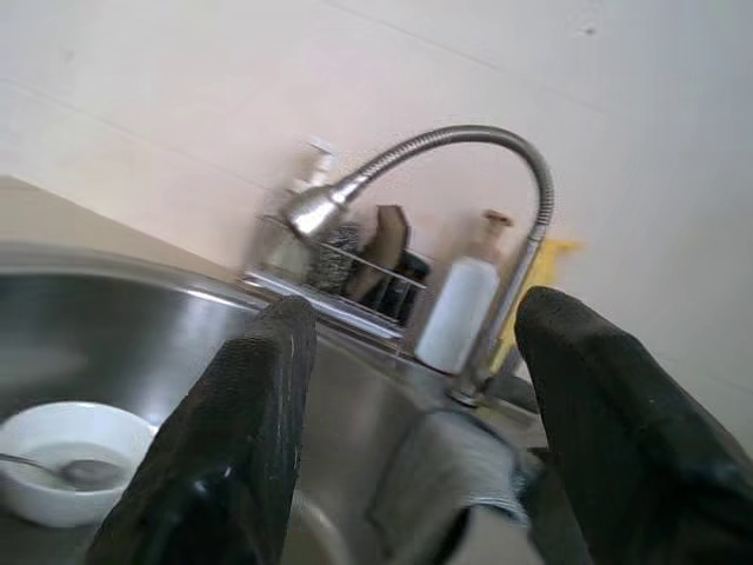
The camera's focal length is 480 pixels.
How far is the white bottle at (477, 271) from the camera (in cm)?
55.2
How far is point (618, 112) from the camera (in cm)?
55.6
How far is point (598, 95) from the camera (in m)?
0.556
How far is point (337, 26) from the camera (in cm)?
57.3
